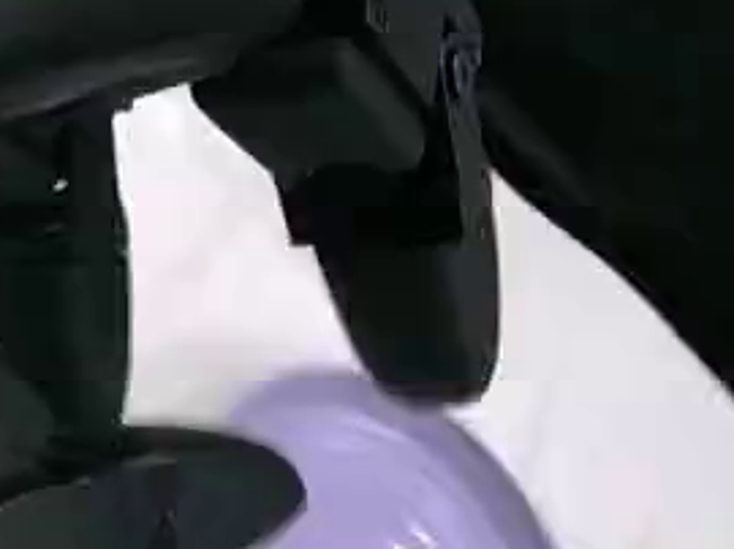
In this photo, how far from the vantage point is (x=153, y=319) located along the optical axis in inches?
15.20

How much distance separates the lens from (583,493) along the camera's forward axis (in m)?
0.52

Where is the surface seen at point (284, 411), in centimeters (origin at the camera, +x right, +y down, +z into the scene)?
(-3.0, 5.0, 38.9)

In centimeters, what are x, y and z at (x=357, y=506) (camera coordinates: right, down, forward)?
(-0.4, 8.8, 40.1)

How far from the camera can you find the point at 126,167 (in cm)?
41.7

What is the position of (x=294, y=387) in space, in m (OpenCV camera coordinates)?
(-0.027, 0.042, 0.391)

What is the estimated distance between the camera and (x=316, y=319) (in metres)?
0.45

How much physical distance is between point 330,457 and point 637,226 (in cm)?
59.1

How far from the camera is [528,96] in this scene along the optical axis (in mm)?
913

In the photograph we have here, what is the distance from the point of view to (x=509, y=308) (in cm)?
55.6

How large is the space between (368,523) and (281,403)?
0.189 feet

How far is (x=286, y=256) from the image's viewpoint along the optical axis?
457 mm

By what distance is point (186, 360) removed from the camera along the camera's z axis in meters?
0.39

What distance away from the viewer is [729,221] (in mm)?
897
